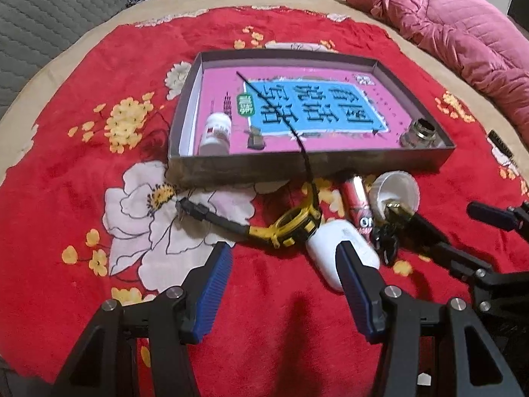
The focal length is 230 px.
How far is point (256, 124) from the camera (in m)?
0.244
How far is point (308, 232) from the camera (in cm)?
16.7
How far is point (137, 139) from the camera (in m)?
0.221
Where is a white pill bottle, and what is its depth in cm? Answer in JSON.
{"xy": [215, 144], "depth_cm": 18.5}
